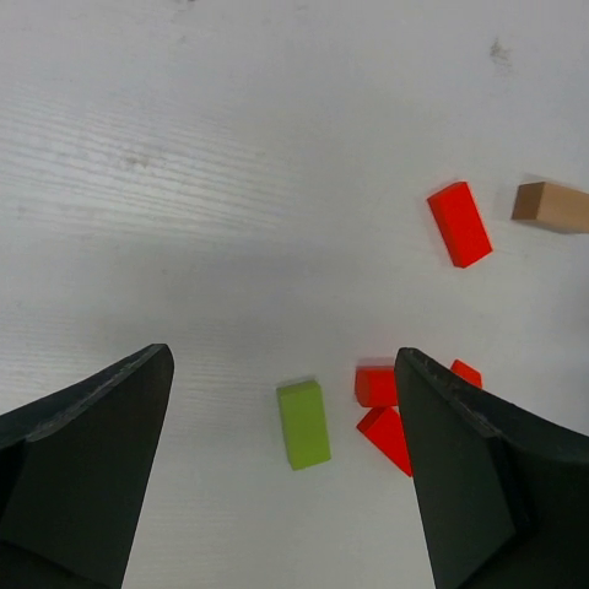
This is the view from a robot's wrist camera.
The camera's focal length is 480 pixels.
Prompt: After mirroring the image left-to-right, which would appear higher, the red rectangular block at (374, 381) or the tan block at (549, 205)?
Response: the tan block

Prompt: Suppose something hits the lime-green block at (301, 405) on the side next to the tan block at (549, 205). Does the lime-green block at (301, 405) move right or left in the image?
Response: left

Prompt: Scanning the photo from the right edge inward, does the red rectangular block at (374, 381) show up earlier than the tan block at (549, 205)?
Response: no

